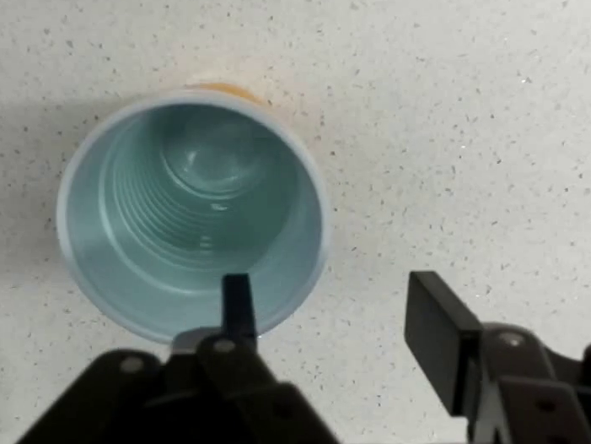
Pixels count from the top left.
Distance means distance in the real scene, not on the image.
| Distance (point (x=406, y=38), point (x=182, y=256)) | 15.4cm. |
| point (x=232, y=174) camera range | 32.3cm. |
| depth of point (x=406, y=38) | 31.6cm. |
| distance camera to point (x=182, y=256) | 27.0cm. |
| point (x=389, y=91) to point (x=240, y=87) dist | 7.5cm. |
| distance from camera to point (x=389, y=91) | 32.5cm. |
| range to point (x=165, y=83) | 31.4cm. |
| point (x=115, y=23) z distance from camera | 30.1cm. |
